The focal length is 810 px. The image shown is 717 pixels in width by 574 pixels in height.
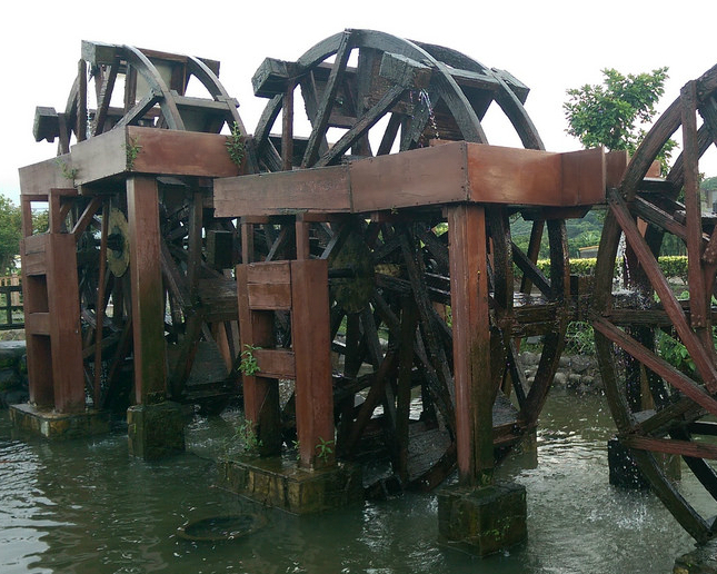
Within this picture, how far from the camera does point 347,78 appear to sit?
8242mm

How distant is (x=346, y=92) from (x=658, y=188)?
3.59 metres

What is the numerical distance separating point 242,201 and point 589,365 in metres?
7.37

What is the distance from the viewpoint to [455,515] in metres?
5.45

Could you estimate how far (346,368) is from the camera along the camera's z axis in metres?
8.23

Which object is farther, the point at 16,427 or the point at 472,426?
the point at 16,427

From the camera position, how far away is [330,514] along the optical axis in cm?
654

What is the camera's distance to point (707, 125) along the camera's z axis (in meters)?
5.31

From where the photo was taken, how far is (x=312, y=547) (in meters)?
5.88

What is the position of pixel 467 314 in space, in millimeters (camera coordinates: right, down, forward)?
(732, 183, 5422)

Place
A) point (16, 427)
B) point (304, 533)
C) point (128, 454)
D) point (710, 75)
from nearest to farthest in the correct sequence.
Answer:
point (710, 75) → point (304, 533) → point (128, 454) → point (16, 427)

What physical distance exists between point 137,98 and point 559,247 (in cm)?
706

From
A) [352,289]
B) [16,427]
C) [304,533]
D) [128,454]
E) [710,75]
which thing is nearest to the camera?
[710,75]

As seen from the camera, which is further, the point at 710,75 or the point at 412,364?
the point at 412,364

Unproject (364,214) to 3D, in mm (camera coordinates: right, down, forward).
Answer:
(46, -607, 6723)

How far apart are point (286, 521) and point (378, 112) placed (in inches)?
136

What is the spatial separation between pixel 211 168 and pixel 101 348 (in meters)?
3.15

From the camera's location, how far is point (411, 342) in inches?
276

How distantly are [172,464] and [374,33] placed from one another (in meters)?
4.82

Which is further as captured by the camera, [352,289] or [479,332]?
[352,289]

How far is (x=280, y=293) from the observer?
676 centimetres

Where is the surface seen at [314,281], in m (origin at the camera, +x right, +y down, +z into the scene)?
(-0.36, -0.04, 6.59)

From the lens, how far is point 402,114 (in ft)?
25.0
